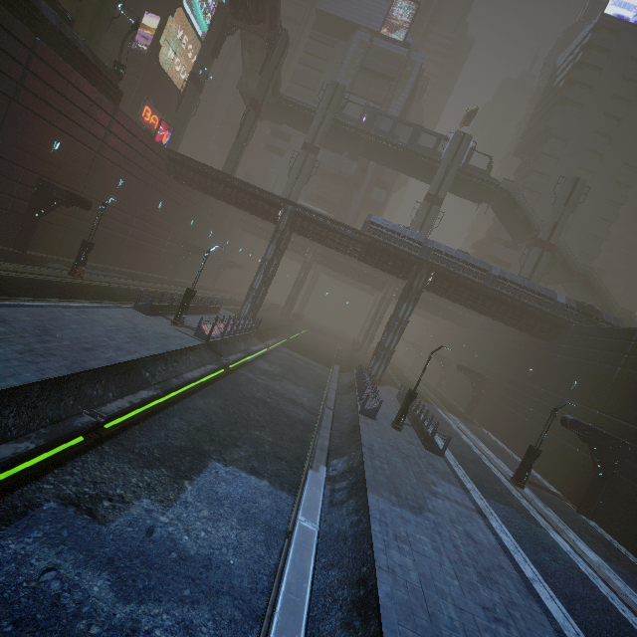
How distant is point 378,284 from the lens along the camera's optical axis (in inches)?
1912

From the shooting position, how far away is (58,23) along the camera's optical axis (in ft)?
61.2

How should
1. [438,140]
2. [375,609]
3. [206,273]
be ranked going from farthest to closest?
[206,273], [438,140], [375,609]

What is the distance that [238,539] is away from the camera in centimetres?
796

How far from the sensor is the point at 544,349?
28797 millimetres

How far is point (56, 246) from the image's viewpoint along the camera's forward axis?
78.1 feet

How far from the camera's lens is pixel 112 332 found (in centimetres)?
1437

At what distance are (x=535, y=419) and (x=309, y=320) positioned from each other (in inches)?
1796

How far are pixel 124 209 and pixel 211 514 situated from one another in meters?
28.5

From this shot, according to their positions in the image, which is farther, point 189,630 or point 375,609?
point 375,609

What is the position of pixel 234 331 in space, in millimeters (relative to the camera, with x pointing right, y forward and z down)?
(-6358, 24078, 1016)

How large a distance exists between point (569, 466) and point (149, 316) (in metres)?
29.1

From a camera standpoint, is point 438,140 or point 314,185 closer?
point 438,140

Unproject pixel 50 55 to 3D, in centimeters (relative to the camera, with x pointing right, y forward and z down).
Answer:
(-1538, 1827, -1510)

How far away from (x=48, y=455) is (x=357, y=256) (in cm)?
2588

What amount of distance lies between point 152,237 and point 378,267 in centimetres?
2340

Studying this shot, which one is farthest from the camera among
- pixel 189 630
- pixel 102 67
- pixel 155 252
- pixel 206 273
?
pixel 206 273

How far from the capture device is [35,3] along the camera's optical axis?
17.2 meters

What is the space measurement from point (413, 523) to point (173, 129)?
1603 inches

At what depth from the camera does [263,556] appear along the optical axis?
7797 mm

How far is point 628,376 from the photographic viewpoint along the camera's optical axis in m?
19.9

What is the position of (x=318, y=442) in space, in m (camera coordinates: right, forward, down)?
(-0.02, 13.51, 5.26)

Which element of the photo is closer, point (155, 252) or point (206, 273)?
point (155, 252)
